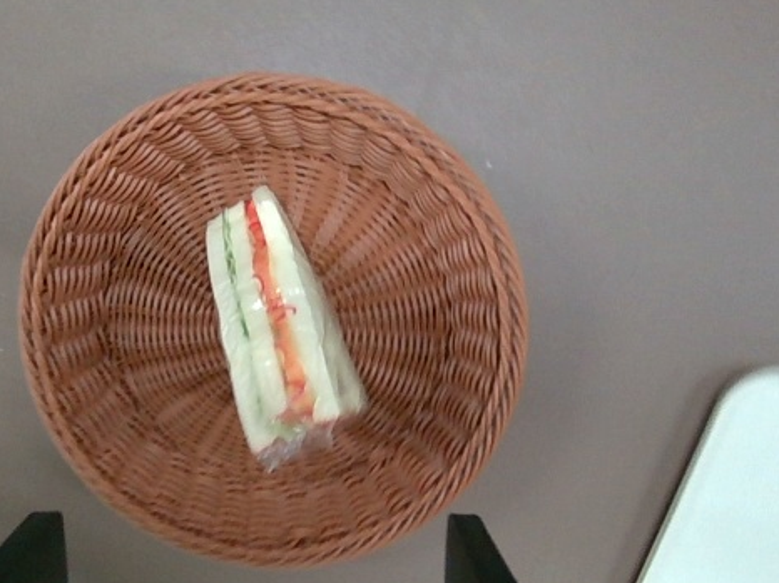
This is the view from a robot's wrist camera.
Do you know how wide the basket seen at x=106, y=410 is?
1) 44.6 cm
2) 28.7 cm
2

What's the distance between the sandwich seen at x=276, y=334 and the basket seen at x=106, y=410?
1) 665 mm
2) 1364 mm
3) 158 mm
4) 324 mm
3

